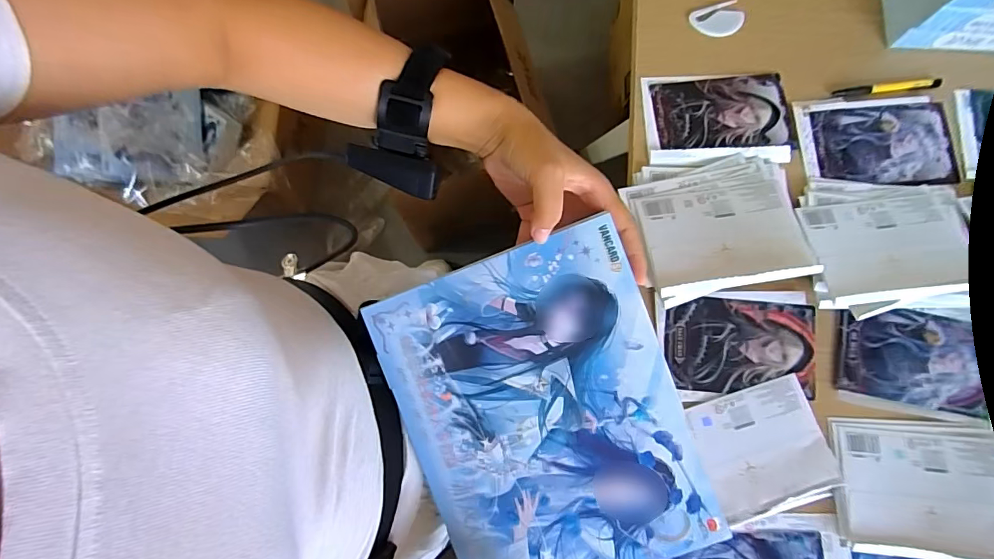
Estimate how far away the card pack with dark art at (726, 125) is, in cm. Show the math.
Opposite edges: (644, 124), (790, 120)
True size: about 18.6 cm
Size in the image = sqrt((790 - 644)^2 + (124 - 120)^2) = 146 px
Focal length: about 460 px
Distance from the camera = focal length * true size / size in the image = 460 * 18.6 / 146 = 58.6 cm
